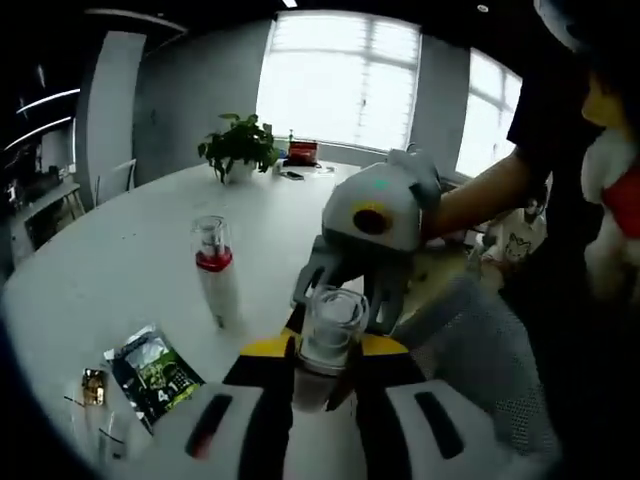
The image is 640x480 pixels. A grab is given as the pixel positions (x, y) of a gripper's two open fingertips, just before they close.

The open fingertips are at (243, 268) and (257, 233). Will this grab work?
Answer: No

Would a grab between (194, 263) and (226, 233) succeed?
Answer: Yes

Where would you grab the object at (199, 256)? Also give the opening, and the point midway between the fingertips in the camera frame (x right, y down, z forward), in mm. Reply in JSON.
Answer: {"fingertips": [[185, 252], [234, 244]], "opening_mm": 59, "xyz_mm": [-126, 11, 209]}

